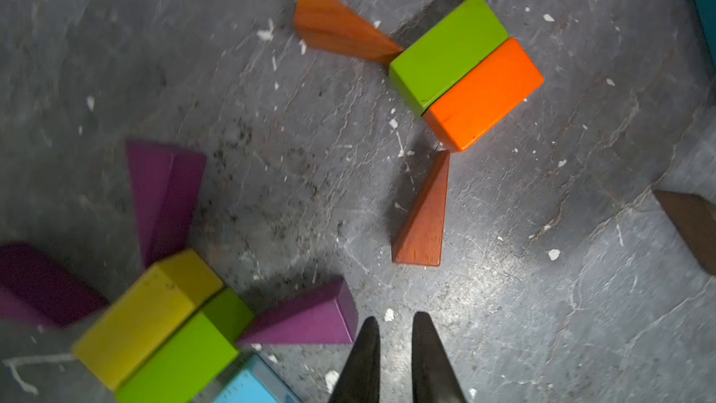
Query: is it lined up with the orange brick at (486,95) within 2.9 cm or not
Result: No.
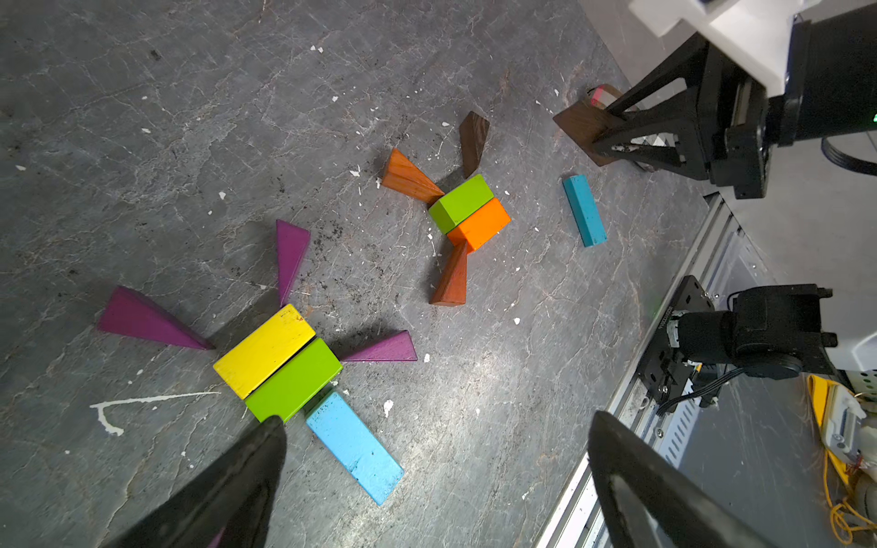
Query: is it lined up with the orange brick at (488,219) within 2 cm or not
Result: No.
